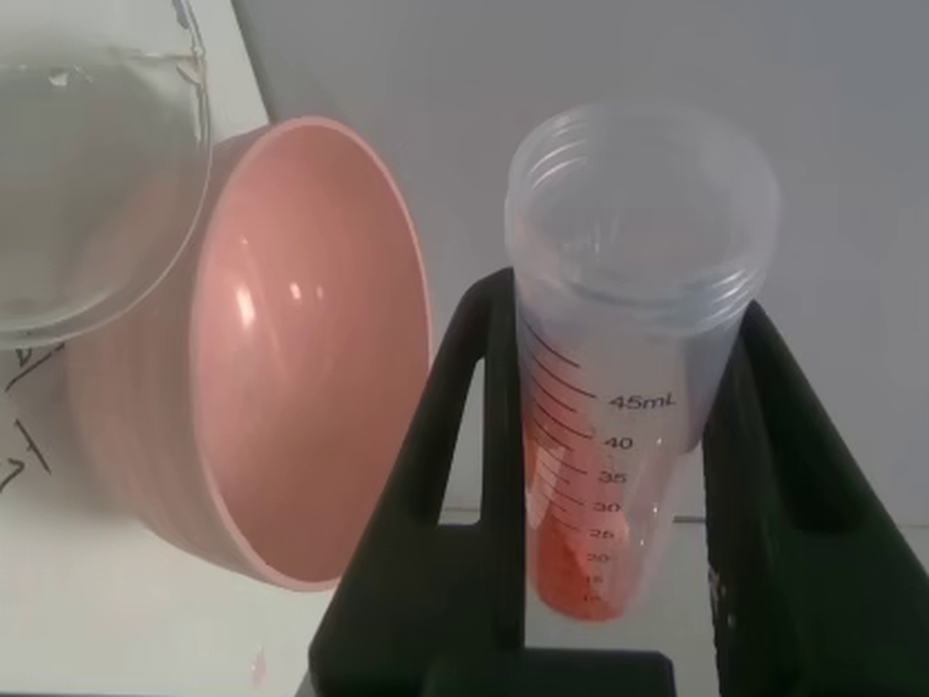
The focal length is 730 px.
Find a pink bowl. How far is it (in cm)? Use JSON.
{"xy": [246, 387], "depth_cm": 27.1}
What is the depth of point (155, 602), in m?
0.25
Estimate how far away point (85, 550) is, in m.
0.22
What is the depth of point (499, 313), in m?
0.12
